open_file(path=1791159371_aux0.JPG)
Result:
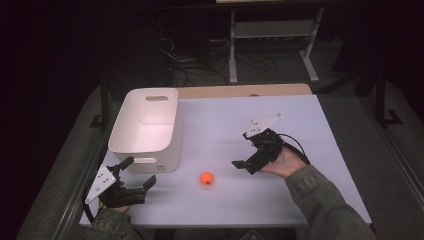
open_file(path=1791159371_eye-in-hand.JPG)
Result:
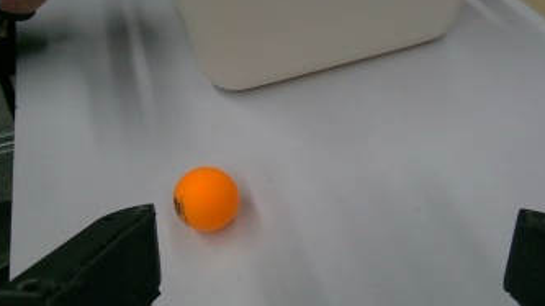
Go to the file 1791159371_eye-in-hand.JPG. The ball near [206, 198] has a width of 3.8 centimeters.
